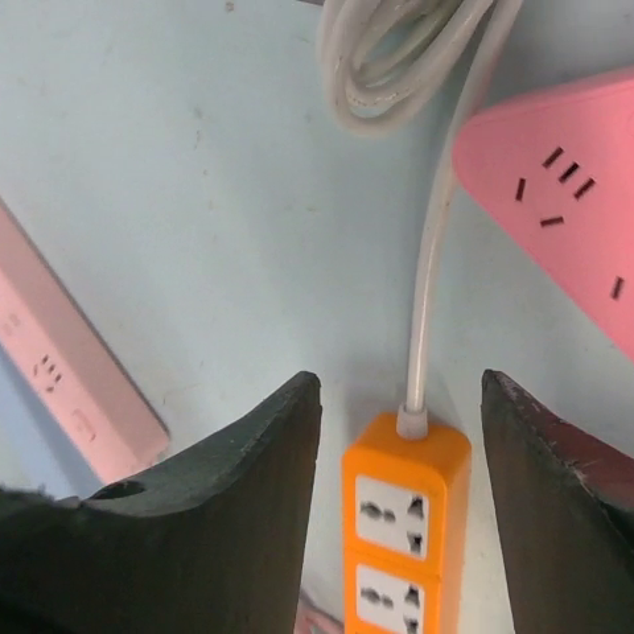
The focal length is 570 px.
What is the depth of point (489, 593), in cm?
27.3
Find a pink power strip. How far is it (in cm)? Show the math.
Position in the image: (21, 303)
Edge pixels: (5, 345), (70, 298)
Span in pixels = sqrt((70 - 5)^2 + (345 - 298)^2) = 80 px
Physical span: about 4.6 cm
Distance = focal length * physical span / span in pixels = 570 * 4.6 / 80 = 32.8 cm
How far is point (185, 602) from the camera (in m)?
0.061
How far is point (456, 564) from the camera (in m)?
0.259
